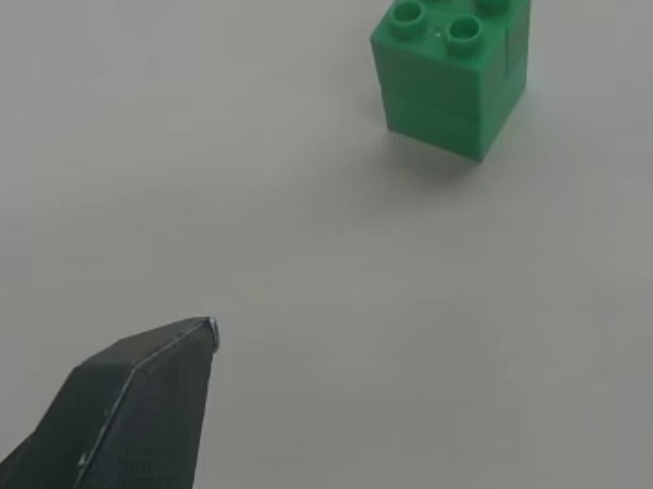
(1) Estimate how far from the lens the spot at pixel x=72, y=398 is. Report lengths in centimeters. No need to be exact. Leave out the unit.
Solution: 7
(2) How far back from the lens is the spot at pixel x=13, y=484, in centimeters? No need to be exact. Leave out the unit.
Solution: 6
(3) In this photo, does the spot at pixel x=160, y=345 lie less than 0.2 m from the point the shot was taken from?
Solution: Yes.
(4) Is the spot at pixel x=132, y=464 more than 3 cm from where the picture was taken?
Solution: Yes.
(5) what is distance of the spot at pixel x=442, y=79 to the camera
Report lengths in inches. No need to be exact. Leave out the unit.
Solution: 7
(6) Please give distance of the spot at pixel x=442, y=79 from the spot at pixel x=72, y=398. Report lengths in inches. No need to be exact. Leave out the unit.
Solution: 6
